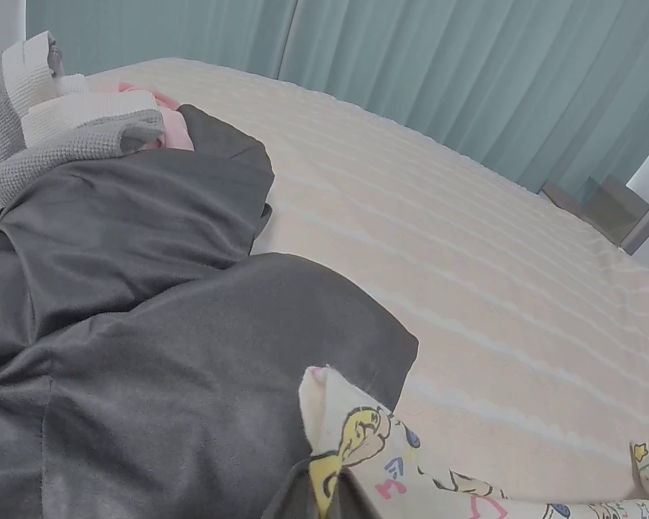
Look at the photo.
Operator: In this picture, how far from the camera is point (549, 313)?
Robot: ~34.3 centimetres
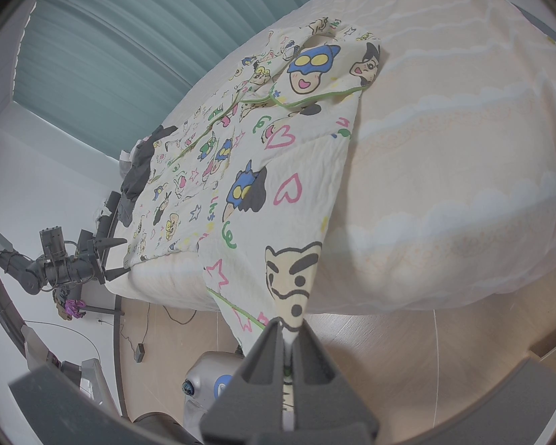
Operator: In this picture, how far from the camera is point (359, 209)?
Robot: ~9.8 centimetres
